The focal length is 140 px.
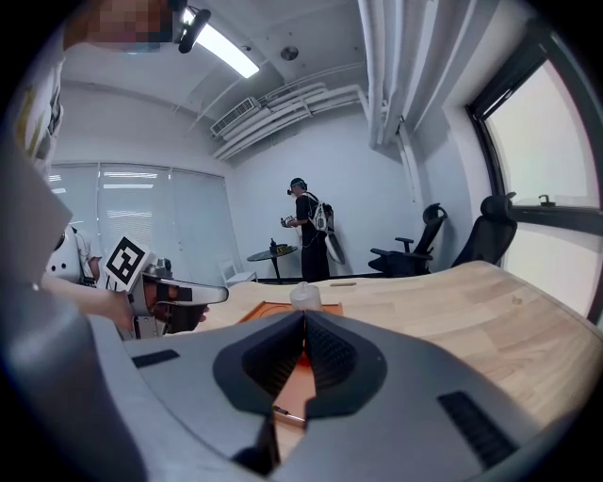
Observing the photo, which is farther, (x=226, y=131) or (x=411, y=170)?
(x=226, y=131)

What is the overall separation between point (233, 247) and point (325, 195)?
1.948m

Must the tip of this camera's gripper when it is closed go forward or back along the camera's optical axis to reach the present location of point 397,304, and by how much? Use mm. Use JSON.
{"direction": "forward", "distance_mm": 266}

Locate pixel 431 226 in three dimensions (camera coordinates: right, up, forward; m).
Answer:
(0.996, 0.111, 0.897)

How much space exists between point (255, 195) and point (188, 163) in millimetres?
1315

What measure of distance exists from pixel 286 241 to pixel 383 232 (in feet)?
5.001

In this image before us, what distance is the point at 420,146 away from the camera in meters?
1.202

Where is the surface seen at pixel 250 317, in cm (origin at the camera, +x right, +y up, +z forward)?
(-14.6, -21.0, 34.6)

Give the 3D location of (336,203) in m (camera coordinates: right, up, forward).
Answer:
(0.485, 0.545, 2.043)

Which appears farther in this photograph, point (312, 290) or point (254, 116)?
point (254, 116)

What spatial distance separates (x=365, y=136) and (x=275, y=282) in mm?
2889

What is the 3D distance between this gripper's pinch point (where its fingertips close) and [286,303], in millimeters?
332

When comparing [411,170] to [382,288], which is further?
[411,170]

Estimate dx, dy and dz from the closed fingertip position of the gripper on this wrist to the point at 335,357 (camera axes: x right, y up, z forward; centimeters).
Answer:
(2.6, -1.7, -3.6)

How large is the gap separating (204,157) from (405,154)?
314.8 cm

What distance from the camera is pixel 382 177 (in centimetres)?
175.9

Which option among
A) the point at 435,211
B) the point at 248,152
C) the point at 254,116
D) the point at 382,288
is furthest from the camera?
the point at 248,152

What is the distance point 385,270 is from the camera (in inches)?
53.00

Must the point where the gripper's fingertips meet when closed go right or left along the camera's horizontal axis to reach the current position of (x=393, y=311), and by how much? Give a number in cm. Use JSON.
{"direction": "right", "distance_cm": 26.5}

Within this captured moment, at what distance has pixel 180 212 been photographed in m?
1.740

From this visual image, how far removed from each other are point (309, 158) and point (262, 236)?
156.5 cm

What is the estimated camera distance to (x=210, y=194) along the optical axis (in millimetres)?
2223

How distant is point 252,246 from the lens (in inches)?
103.63

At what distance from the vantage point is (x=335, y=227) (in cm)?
209.8

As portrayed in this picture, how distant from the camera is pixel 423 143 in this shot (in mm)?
1120

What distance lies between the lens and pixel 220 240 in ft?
7.680

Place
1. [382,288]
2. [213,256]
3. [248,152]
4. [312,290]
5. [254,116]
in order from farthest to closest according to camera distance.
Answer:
[248,152], [213,256], [254,116], [382,288], [312,290]
